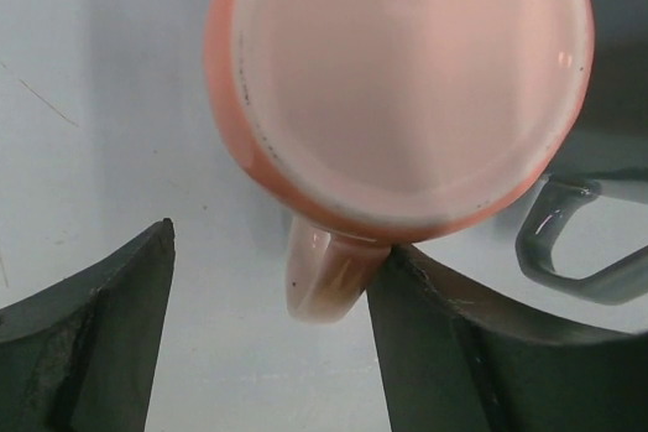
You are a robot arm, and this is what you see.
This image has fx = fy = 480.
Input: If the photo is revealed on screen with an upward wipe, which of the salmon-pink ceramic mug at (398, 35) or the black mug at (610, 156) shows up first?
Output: the black mug
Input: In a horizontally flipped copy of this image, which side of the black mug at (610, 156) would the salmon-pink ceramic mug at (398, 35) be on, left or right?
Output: right
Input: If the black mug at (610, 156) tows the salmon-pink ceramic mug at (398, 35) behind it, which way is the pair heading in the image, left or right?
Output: right
